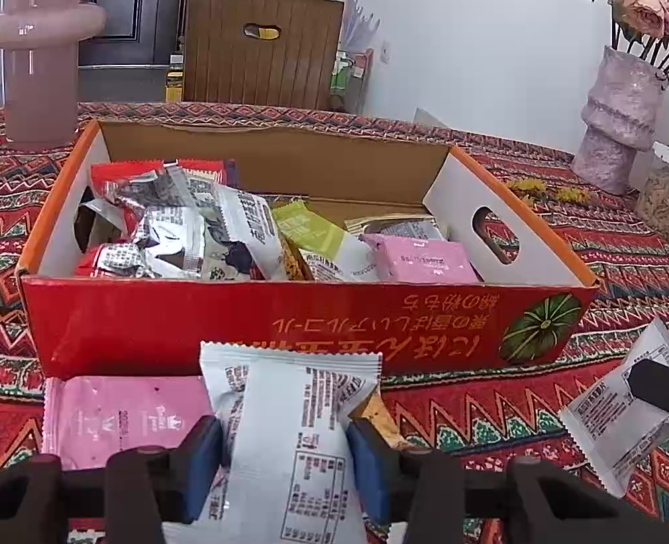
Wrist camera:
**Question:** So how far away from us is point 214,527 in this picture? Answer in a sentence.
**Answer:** The z-distance from the camera to point 214,527 is 12.1 centimetres.

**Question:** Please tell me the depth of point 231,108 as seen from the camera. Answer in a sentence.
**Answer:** Looking through the camera, point 231,108 is about 67.3 centimetres away.

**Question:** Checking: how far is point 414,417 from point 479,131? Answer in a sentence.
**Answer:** As the crow flies, point 414,417 to point 479,131 is 125.6 centimetres.

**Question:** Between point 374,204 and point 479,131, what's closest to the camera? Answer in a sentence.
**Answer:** Depth-wise, of point 374,204 and point 479,131, the nearer is point 374,204.

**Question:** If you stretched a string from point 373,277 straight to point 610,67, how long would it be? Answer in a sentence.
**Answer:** Measured in 3D, the distance from point 373,277 to point 610,67 is 65.5 centimetres.

